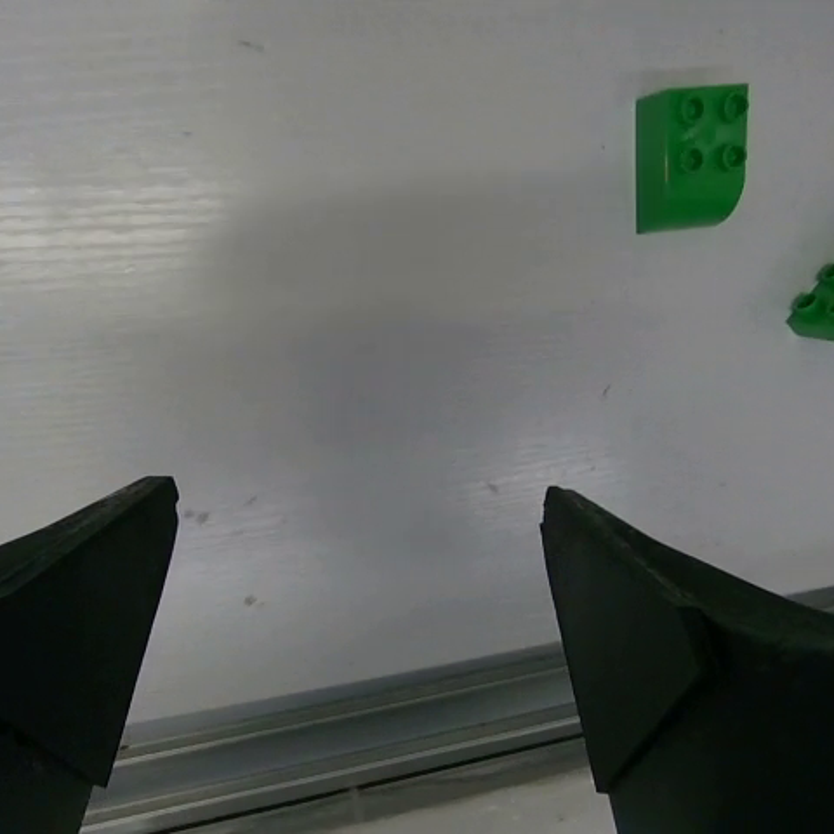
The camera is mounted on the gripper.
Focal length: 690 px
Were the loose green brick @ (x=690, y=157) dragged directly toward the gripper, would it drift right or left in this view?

left

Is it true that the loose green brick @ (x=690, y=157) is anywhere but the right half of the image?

no

